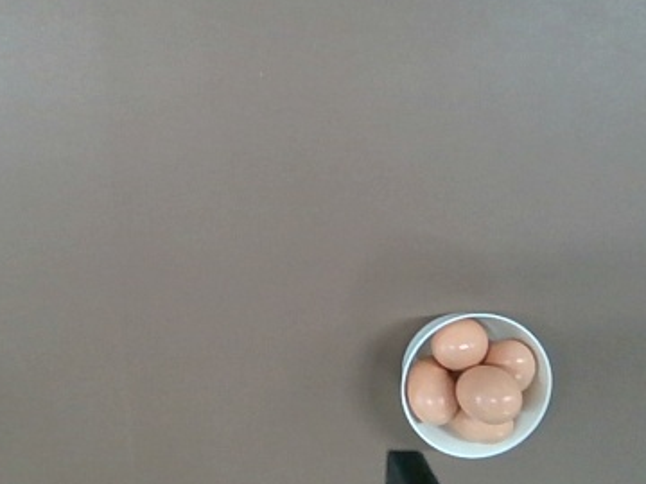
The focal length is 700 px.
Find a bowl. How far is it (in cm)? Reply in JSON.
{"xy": [503, 327], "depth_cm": 55.7}
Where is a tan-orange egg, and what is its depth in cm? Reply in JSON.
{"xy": [431, 393], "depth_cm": 53.9}
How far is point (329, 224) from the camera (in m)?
0.570
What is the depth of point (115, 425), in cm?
59.1
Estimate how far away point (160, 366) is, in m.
0.584
